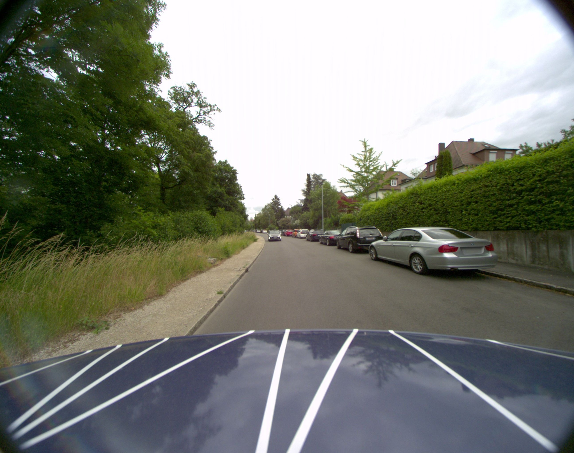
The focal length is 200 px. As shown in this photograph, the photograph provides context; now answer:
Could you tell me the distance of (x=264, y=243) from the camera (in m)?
23.2

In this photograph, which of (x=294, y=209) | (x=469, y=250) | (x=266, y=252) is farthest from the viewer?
(x=294, y=209)

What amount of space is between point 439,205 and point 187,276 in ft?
36.3

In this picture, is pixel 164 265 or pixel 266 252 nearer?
pixel 164 265

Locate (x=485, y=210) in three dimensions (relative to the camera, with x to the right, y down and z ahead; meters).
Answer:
(7.11, -0.66, 7.28)

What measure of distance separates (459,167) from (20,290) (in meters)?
33.7

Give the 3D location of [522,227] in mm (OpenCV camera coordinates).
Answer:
(7244, -33, 6235)

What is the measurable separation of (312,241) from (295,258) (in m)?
12.2

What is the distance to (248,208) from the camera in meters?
46.7

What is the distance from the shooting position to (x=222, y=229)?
18.1 meters

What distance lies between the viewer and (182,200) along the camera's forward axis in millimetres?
16346

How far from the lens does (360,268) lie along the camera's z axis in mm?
8046

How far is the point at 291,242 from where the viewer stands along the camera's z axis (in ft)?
82.0

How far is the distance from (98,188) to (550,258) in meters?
16.7

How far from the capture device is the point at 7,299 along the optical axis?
2.88 m

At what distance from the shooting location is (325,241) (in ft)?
58.9

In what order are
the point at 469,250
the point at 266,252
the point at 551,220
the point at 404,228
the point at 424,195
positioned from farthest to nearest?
1. the point at 266,252
2. the point at 404,228
3. the point at 424,195
4. the point at 551,220
5. the point at 469,250

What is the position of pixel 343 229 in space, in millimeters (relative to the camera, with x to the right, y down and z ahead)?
(6172, 89, 22489)

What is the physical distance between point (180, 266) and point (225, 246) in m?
5.22

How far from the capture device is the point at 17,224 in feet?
24.1

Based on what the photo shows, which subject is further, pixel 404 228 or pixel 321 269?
pixel 404 228

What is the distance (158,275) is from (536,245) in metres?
10.6
